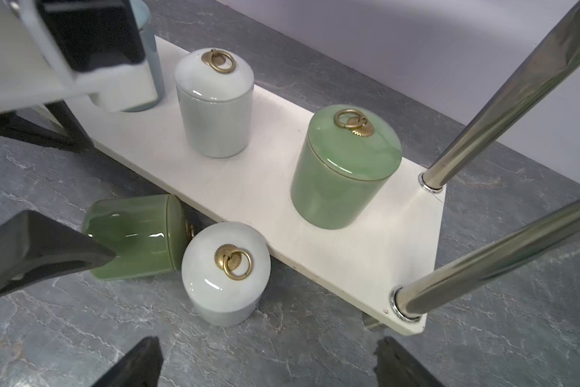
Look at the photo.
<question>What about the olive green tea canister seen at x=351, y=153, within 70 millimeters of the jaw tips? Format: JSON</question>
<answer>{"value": false}</answer>
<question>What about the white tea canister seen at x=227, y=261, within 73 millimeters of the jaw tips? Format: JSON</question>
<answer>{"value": false}</answer>
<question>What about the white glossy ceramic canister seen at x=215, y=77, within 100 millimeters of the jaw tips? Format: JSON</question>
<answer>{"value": false}</answer>
